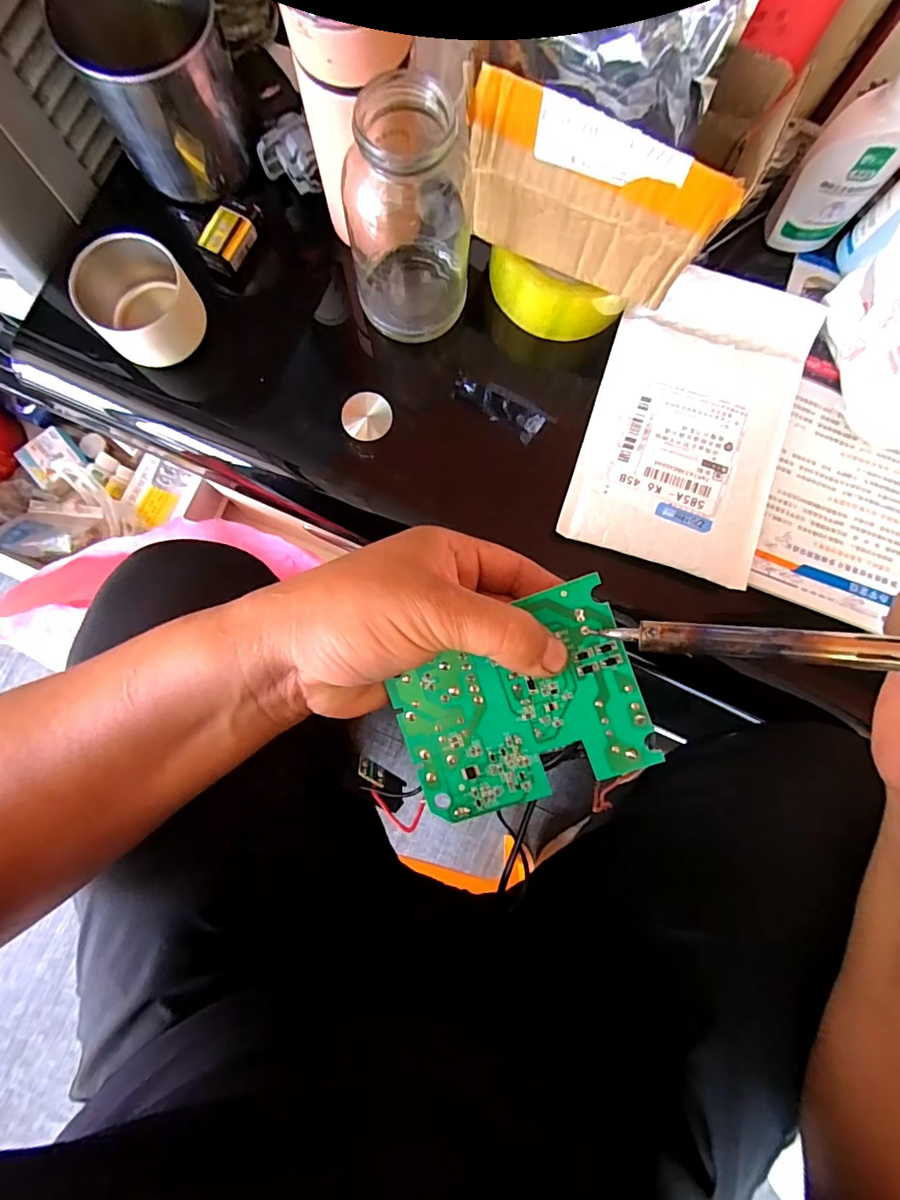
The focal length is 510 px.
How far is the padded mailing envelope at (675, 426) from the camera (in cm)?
34.3
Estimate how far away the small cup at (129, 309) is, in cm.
32.8
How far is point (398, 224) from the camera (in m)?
0.270
